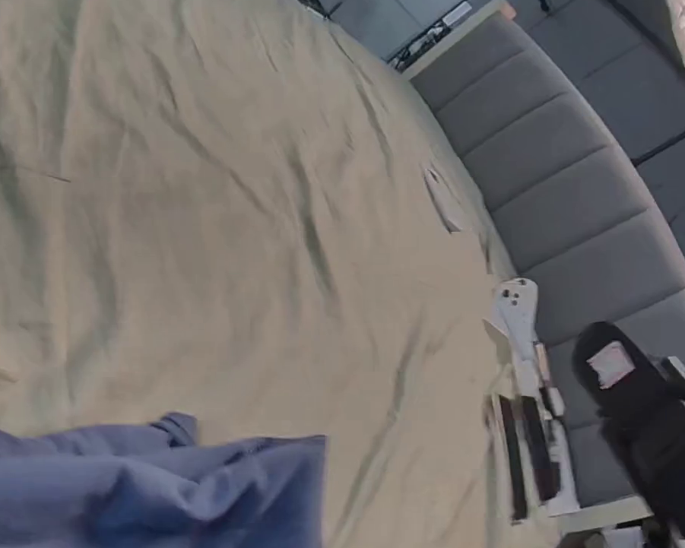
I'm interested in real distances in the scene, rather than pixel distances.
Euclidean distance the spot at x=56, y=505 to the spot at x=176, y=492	5 centimeters.
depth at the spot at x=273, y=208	36 centimeters.
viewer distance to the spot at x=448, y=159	95 centimeters.
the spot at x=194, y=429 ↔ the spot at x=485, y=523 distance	35 centimeters.
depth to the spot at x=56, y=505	12 centimeters.
